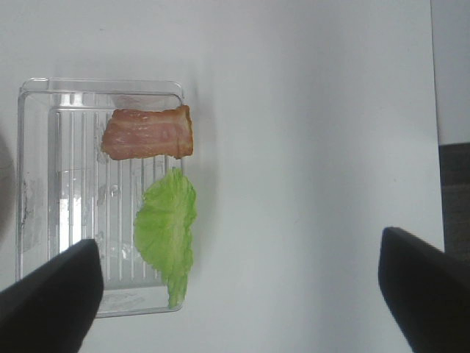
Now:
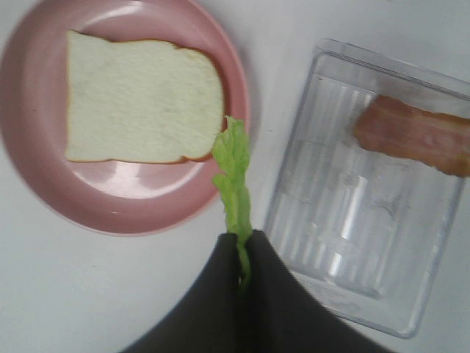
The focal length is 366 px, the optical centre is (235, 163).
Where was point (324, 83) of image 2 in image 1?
[64, 114]
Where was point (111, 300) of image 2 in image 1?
out of view
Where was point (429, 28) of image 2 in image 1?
[139, 44]
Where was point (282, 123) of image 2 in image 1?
[34, 160]
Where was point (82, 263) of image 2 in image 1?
out of view
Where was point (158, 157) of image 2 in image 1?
out of view
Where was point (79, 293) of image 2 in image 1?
out of view
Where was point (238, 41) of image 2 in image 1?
out of view
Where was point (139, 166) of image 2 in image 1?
out of view
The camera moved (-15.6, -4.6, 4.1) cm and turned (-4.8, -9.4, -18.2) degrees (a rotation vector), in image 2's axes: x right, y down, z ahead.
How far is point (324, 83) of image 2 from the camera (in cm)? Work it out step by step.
Match in image 1: (64, 114)
Lens distortion: small
Without the rotation = (64, 114) rotated by (4.8, 9.4, 18.2) degrees = (156, 46)
Parallax in x = 156 - 324 = -168 px
Pixels from centre = 156 - 235 = -79 px
Depth = (focal length * move right - pixels from centre * move ahead) / parallax = (366 * (-15.6) - (-79) * 4.1) / (-168) = (-5709.6 - (-323.9)) / (-168) = -5385.7 / (-168) = 32.1 cm
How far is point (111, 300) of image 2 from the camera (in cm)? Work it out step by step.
Match in image 1: out of view, so can't triangulate
Depth by eye ≈ 33.8 cm
